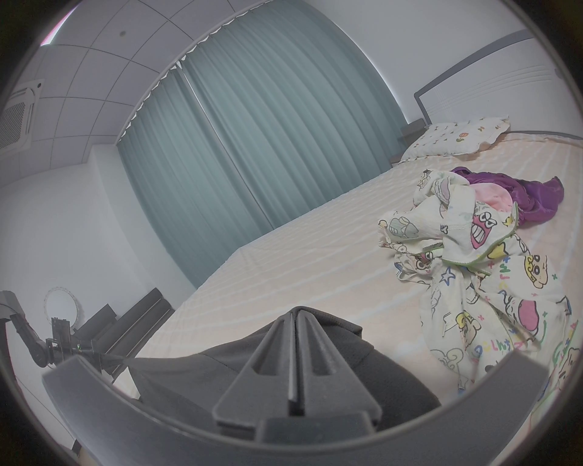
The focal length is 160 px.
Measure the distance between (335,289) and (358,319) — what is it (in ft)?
0.304

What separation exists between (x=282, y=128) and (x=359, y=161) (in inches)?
30.54

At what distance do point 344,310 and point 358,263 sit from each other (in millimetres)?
125

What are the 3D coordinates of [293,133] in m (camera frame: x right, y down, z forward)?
(0.018, -0.918, 1.302)

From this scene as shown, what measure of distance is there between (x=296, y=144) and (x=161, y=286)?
93.87 inches

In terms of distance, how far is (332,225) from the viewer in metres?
0.636

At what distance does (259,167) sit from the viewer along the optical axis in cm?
144.7

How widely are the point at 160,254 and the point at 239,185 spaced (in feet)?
5.248

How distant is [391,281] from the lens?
0.236m

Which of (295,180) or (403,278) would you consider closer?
(403,278)

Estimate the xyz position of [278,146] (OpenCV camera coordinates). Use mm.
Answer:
(-121, -816, 1359)

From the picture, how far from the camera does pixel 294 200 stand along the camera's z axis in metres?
1.507

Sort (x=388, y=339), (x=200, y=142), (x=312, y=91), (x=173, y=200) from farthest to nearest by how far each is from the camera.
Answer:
1. (x=173, y=200)
2. (x=200, y=142)
3. (x=312, y=91)
4. (x=388, y=339)

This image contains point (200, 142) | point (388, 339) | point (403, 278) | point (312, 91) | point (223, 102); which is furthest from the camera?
point (200, 142)

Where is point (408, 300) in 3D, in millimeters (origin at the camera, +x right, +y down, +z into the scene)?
(169, 97, 185)

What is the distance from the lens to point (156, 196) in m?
1.687

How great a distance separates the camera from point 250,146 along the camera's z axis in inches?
54.58

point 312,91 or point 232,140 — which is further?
point 232,140

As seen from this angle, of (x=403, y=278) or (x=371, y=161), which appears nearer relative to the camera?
(x=403, y=278)

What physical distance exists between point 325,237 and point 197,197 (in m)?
1.673

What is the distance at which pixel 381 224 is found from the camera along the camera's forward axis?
0.235 m

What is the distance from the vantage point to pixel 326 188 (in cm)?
142.9

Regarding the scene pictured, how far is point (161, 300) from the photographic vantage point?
157.9 cm
